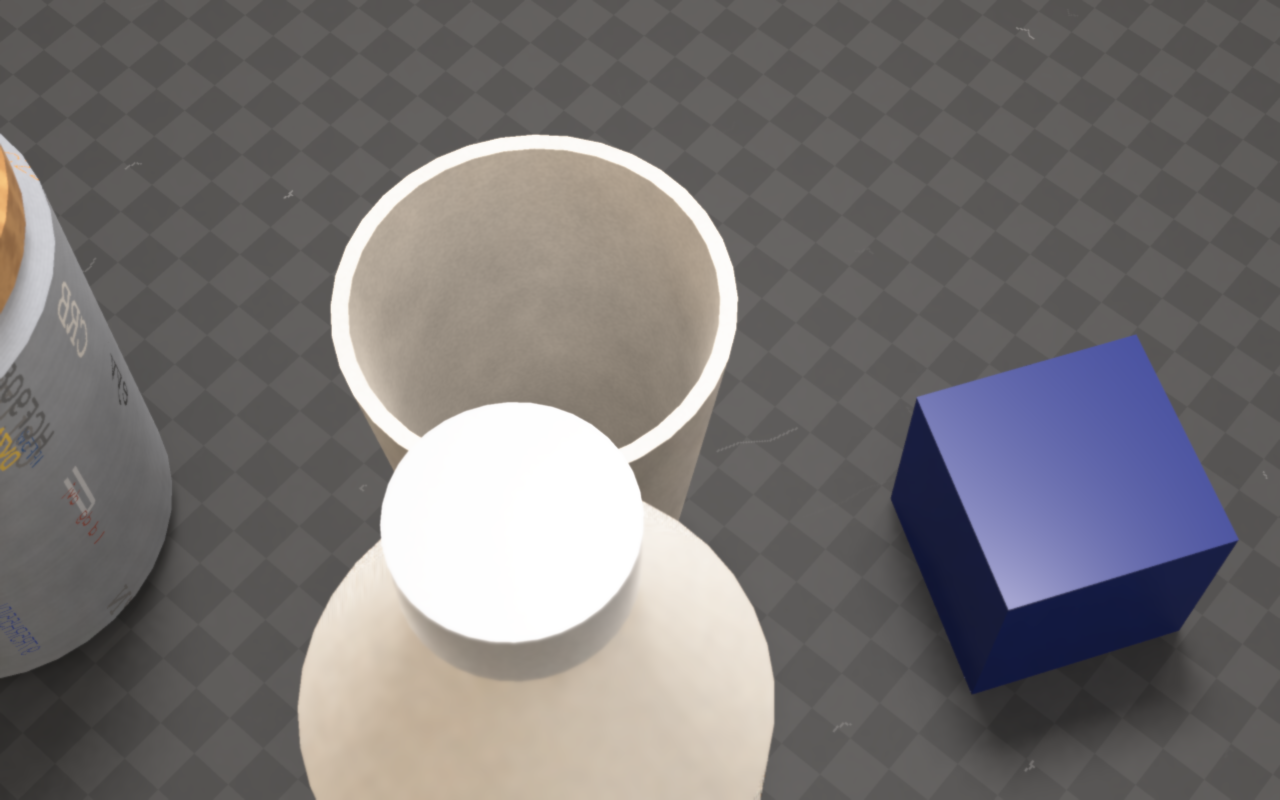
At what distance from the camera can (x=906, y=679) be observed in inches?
16.79

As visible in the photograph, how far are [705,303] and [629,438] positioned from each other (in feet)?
0.252

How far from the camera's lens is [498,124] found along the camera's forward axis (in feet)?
1.624

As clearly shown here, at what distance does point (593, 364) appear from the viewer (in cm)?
42.3

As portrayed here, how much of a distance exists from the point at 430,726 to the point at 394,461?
0.116 metres

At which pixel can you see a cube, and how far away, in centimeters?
(1057, 513), 39.1 centimeters

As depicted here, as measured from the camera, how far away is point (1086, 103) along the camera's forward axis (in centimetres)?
49.8

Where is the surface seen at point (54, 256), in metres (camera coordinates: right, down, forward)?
(-0.105, -0.026, 0.353)

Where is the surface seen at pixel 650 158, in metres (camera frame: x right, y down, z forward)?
(0.003, -0.060, 0.490)

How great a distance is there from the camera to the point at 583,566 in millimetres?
224

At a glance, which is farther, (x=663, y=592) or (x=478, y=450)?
(x=663, y=592)

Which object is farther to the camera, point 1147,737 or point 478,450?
point 1147,737

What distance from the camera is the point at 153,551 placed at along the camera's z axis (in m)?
0.430

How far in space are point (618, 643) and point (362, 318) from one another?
13.6 cm

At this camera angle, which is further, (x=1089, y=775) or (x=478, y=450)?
(x=1089, y=775)

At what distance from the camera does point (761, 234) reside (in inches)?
18.88

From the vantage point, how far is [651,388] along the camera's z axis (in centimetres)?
41.4

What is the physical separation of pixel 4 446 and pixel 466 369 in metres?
0.100
